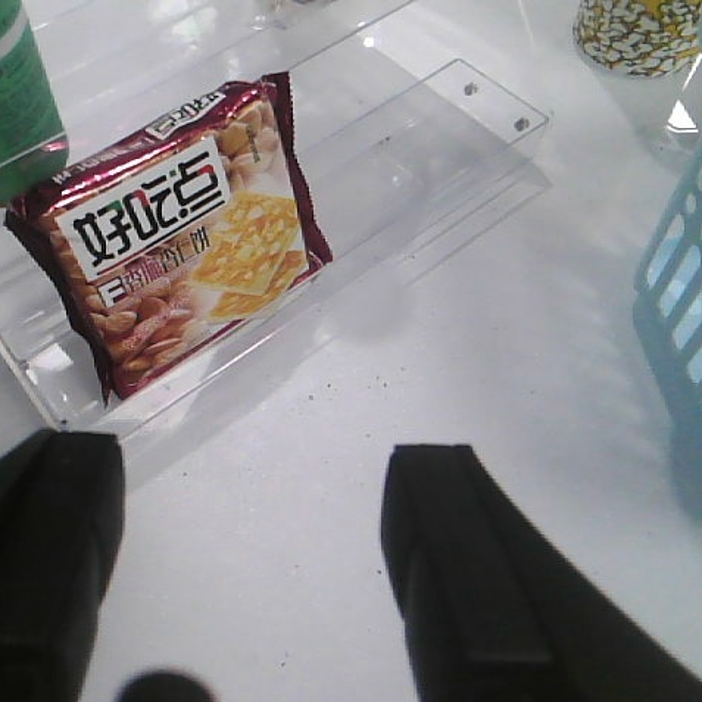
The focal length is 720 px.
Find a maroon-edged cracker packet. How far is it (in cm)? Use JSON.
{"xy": [171, 236], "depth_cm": 33.3}
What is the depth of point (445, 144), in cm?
48.8
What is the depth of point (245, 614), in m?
0.330
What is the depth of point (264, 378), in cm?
39.5
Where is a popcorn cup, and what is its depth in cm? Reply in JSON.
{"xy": [636, 37], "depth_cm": 49.0}
